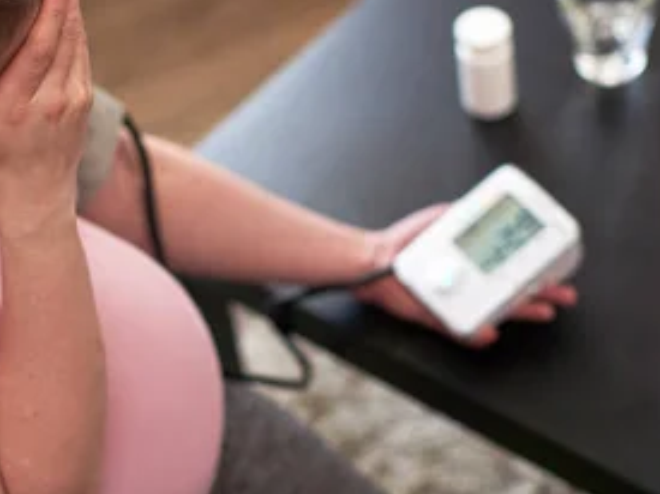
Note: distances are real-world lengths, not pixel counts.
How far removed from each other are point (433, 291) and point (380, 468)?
50 cm

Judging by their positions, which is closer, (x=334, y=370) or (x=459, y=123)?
(x=459, y=123)

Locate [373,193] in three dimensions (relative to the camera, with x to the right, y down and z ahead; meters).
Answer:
(0.04, -0.05, 1.38)

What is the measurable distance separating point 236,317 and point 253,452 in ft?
1.79

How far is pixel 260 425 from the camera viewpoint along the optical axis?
126 cm

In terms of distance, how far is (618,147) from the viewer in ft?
4.51

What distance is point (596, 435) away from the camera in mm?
1172

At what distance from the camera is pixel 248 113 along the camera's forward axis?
1473 mm

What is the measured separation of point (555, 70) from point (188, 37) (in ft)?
2.90

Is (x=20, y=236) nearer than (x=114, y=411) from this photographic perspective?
Yes

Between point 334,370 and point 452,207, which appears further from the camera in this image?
point 334,370

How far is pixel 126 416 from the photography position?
1065 millimetres

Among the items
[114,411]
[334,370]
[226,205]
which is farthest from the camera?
[334,370]

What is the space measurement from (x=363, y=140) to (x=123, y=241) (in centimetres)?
33

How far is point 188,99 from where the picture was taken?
7.00 ft

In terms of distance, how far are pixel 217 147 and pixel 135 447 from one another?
1.47 feet

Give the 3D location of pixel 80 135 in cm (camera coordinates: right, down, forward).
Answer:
(-14, -6, 90)

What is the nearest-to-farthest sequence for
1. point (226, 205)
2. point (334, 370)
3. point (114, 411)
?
point (114, 411) → point (226, 205) → point (334, 370)

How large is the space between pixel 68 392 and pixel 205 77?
1268 millimetres

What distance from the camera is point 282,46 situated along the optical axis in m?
2.18

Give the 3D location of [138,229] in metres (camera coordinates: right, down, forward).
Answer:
(-0.15, -0.01, 1.24)

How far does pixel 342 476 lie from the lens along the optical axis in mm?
1237

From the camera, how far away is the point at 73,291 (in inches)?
36.2
